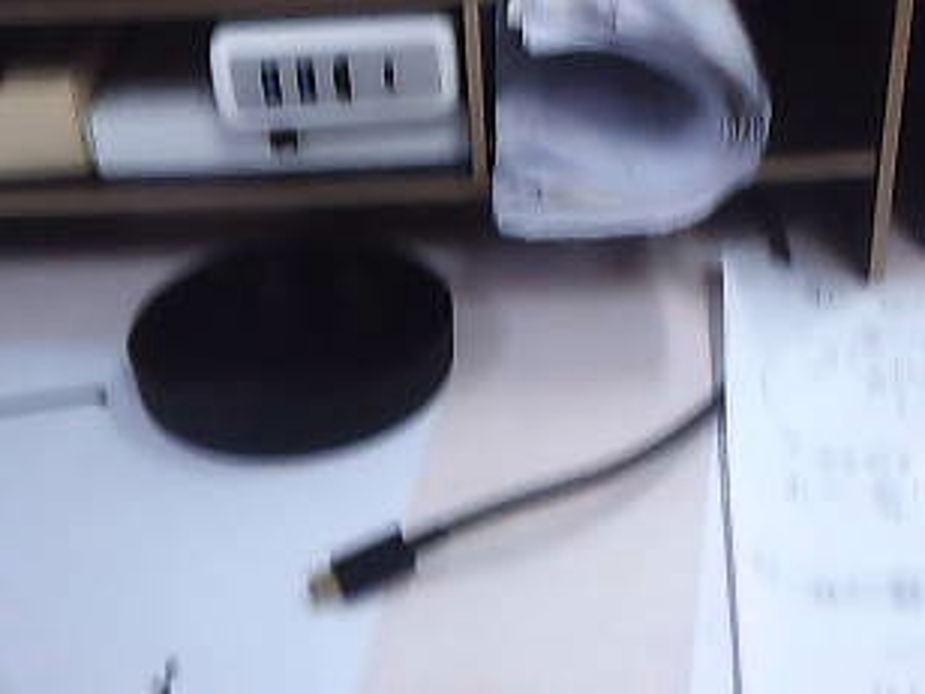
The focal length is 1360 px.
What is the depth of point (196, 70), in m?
0.47
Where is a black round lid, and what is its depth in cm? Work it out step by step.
Pixel: (280, 350)
Edge pixels: (127, 348), (451, 348)
Apparent size = 451 − 127 = 324 px
Real size ≈ 9.8 cm
Distance = focal length × real size ÷ apparent size = 1360 × 9.8 ÷ 324 = 41.1 cm
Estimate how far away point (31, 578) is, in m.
0.35
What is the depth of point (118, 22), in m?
0.48
